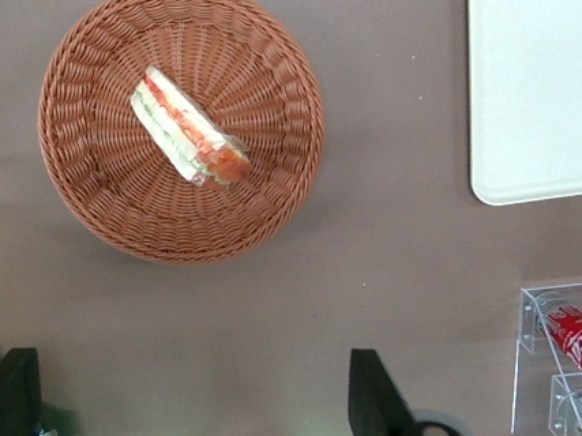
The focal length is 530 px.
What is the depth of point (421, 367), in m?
0.69
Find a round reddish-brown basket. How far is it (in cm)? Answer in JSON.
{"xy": [100, 173], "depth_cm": 59.5}
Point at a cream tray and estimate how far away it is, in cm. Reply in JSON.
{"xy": [575, 71], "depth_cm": 57.9}
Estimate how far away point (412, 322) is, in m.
0.67
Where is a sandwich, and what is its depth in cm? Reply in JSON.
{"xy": [187, 127], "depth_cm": 49.4}
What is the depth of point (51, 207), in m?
0.62
